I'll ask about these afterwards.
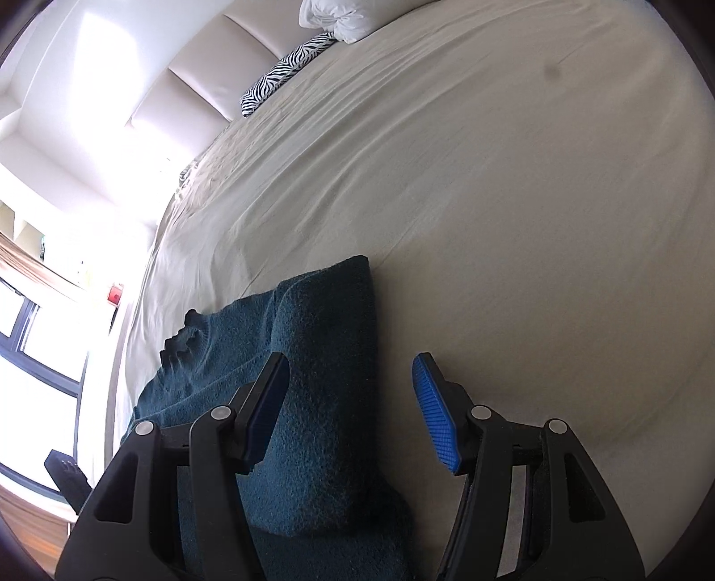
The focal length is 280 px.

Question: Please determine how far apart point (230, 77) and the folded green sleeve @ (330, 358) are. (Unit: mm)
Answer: 1693

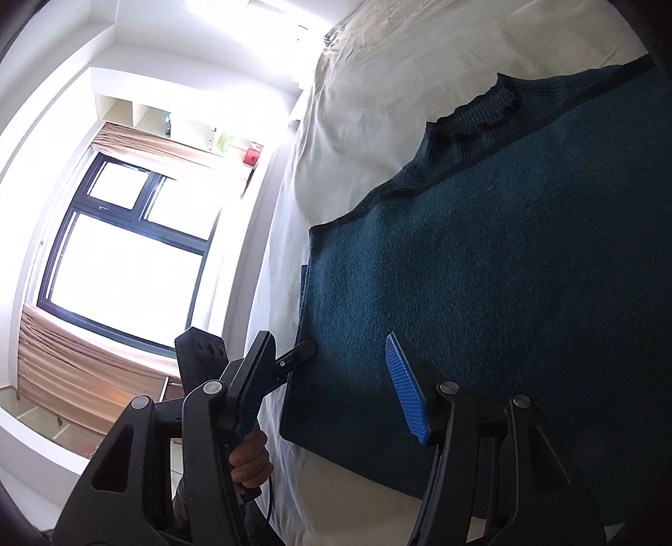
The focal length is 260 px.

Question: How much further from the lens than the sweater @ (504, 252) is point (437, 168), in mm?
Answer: 68

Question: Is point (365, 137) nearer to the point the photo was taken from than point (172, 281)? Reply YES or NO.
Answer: YES

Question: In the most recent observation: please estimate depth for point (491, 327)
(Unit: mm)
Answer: 125

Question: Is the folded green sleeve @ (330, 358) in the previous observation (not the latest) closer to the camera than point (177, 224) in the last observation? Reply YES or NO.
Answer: YES

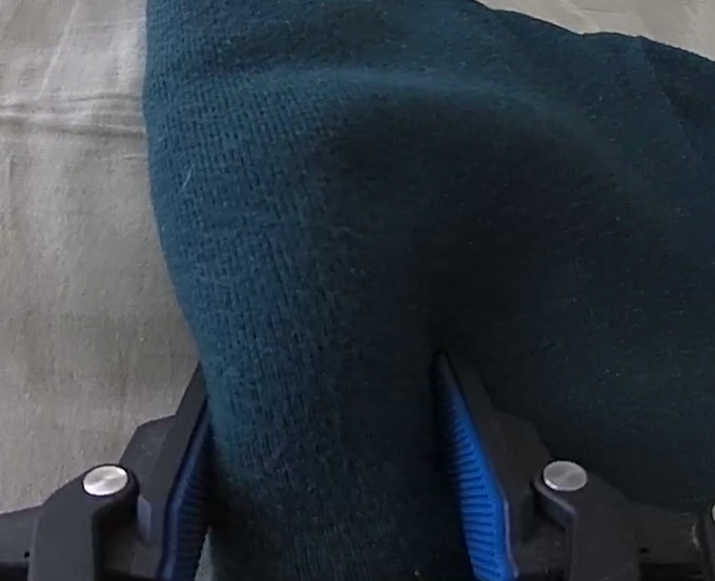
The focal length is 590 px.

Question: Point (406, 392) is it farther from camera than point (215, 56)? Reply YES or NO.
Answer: NO

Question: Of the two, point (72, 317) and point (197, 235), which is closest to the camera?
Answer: point (197, 235)

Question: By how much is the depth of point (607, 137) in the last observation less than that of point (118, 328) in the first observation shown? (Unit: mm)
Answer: 1039

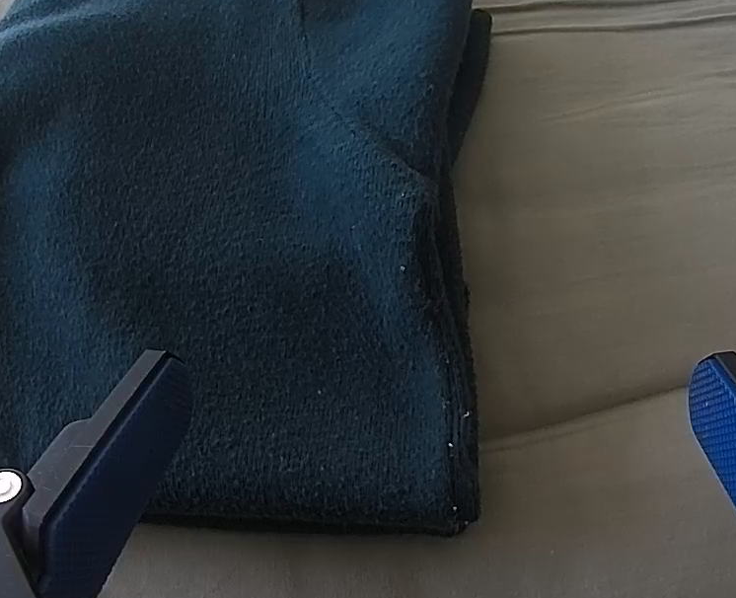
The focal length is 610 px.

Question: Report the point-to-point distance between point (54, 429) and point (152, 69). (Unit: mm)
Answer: 141

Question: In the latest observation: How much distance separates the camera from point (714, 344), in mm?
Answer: 180

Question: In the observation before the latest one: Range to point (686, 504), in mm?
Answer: 119

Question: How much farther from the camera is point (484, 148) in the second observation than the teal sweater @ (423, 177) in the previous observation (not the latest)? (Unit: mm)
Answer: 39

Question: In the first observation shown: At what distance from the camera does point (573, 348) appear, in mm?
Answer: 98

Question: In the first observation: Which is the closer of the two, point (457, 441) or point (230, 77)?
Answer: point (457, 441)

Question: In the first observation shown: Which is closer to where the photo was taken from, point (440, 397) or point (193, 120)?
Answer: point (440, 397)

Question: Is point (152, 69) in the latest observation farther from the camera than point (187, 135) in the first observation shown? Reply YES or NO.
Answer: NO

